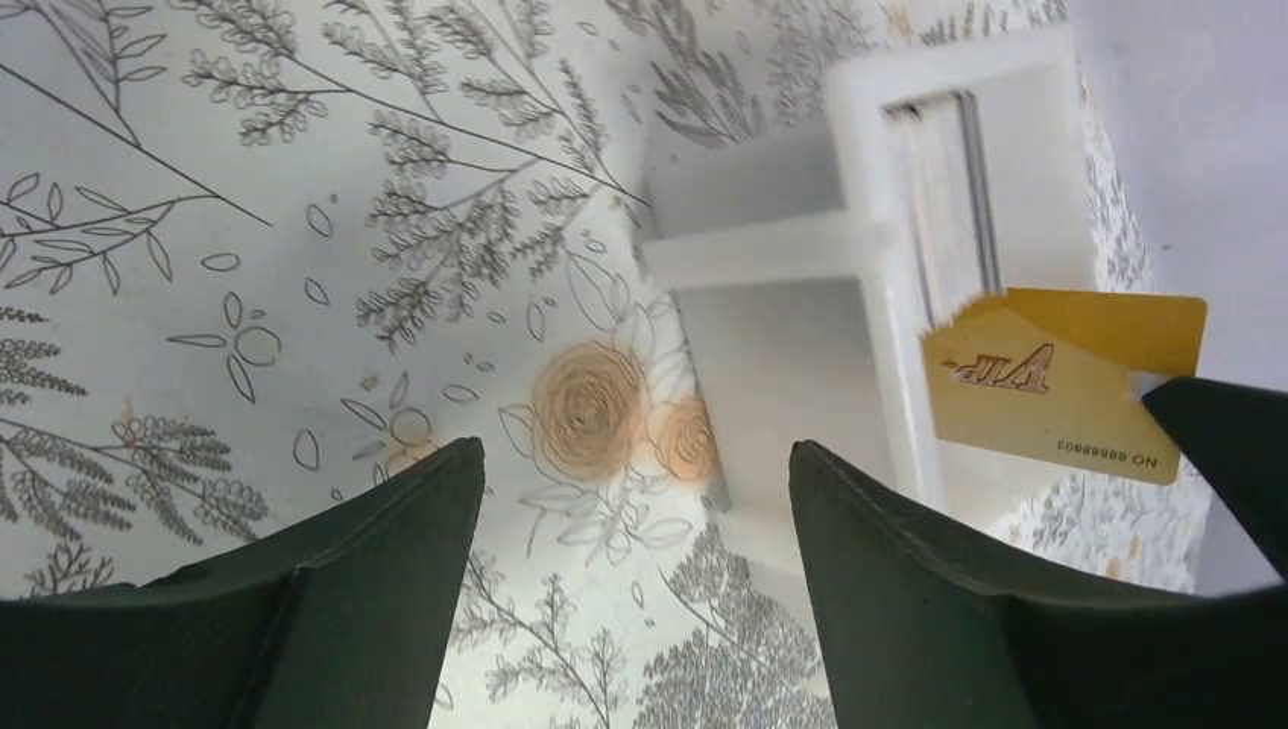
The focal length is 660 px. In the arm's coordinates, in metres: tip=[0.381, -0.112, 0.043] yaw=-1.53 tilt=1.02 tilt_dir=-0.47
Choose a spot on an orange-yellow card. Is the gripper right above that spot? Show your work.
Orange-yellow card: at (1039, 357)
Where the gripper would land: (554, 436)
Gap right in the image ~ 0.123 m
Gap up in the image ~ 0.022 m
Image right, in the arm's axes = (cos(yaw), sin(yaw)) = (cos(-1.53), sin(-1.53)) = (0.041, -0.999)
Image up, in the arm's axes = (-sin(yaw), cos(yaw)) = (0.999, 0.041)
Move = gap right * image right + gap up * image up = 0.123 * (0.041, -0.999) + 0.022 * (0.999, 0.041) = (0.027, -0.122) m
Goal = tip + move = (0.381, -0.112) + (0.027, -0.122) = (0.408, -0.234) m
Length of the move = sqrt(0.027**2 + (-0.122)**2) = 0.125 m
Lined up (within 0.02 m)? 0.125 >= 0.02, so no
